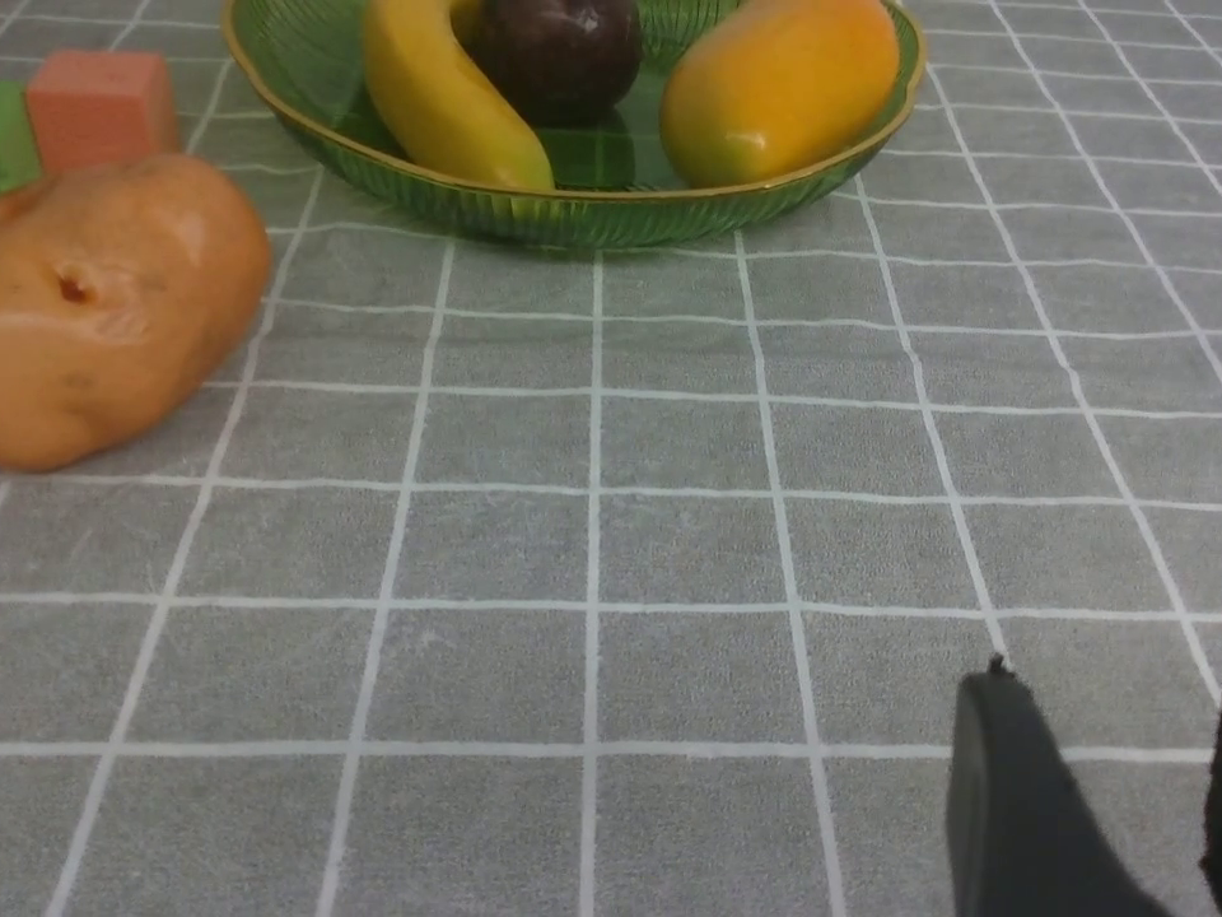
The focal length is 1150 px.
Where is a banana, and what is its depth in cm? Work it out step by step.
Position in the image: (466, 138)
Edges: (388, 127), (489, 81)
Size in the image = √((489 − 388)² + (127 − 81)²) = 111 px
Real size ≈ 3.8 cm
Depth = focal length × real size / size in the image = 1150 × 3.8 / 111 = 39.4 cm
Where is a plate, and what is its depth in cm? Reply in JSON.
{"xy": [619, 205], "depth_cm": 35.4}
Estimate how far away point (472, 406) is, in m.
0.32
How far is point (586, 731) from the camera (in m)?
0.25
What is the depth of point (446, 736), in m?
0.25
